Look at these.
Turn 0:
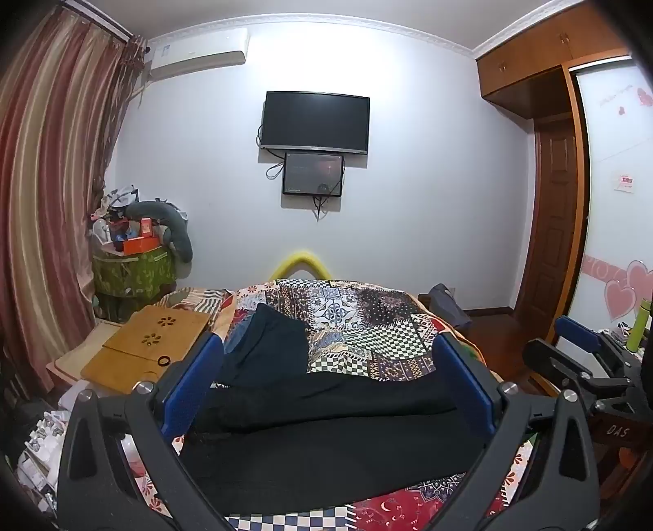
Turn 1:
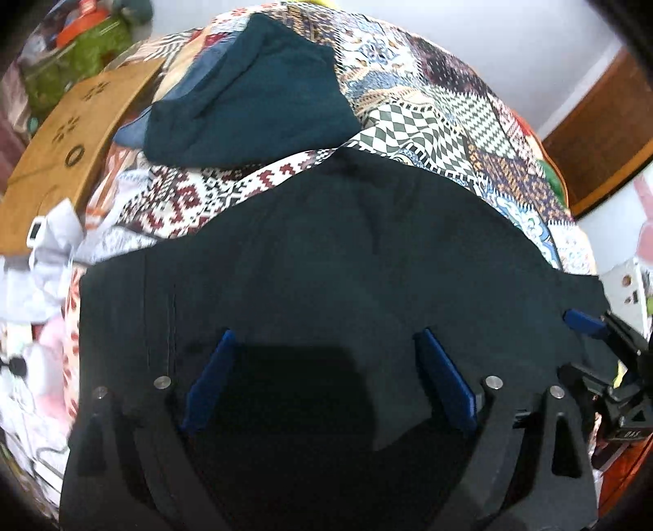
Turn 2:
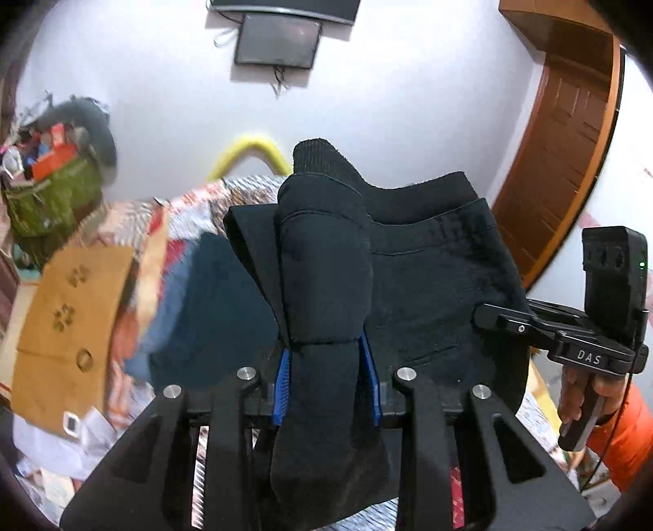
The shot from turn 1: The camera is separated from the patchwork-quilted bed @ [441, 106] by 0.281 m.
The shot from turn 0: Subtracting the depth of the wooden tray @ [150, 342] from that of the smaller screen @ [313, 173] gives 0.915 m.
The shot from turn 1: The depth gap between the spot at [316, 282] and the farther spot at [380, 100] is 0.138 m.
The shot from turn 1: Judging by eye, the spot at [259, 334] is 0.115 m from the camera.
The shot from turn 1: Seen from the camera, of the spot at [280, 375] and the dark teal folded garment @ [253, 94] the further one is the dark teal folded garment @ [253, 94].
